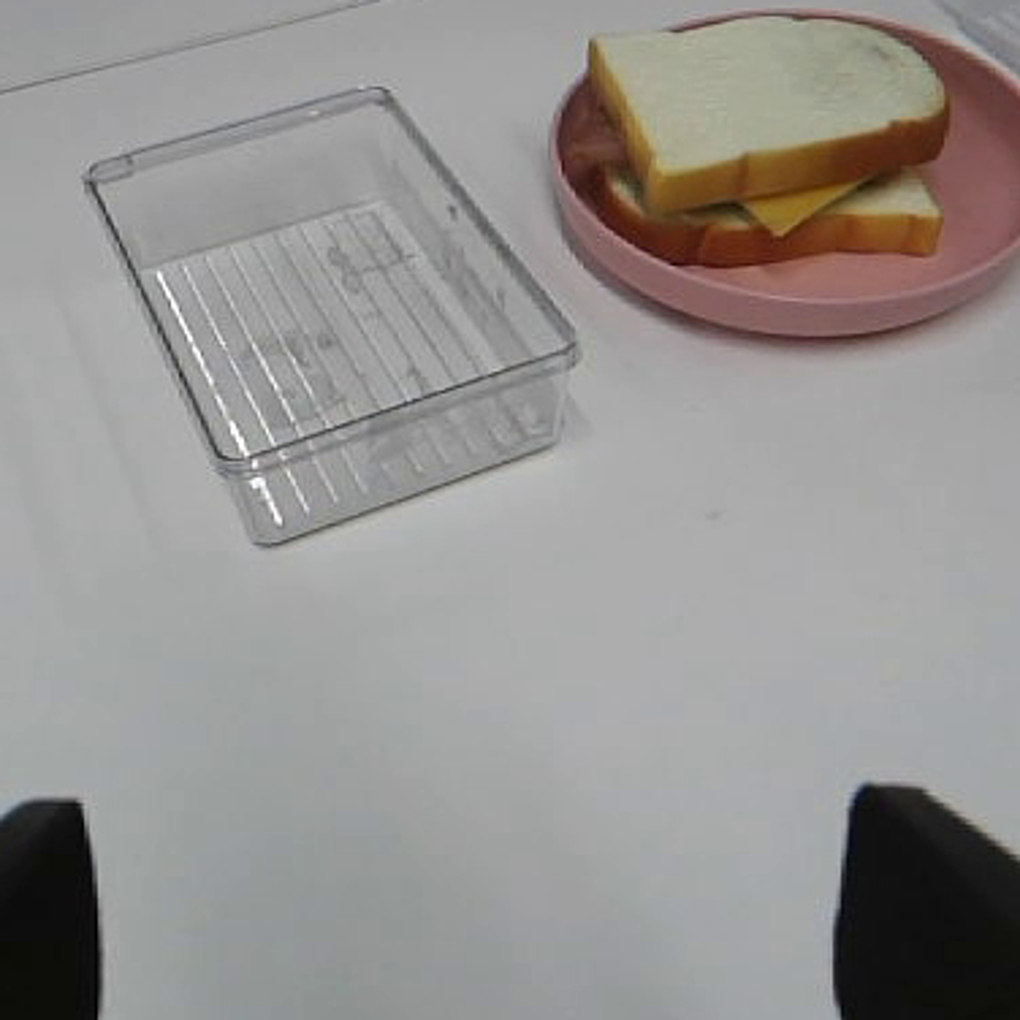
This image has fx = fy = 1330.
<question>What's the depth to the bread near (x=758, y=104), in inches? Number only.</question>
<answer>21.4</answer>
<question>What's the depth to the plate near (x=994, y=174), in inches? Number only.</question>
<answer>22.6</answer>
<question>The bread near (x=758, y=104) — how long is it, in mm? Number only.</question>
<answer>135</answer>
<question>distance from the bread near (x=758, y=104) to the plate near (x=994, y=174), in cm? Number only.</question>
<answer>11.3</answer>
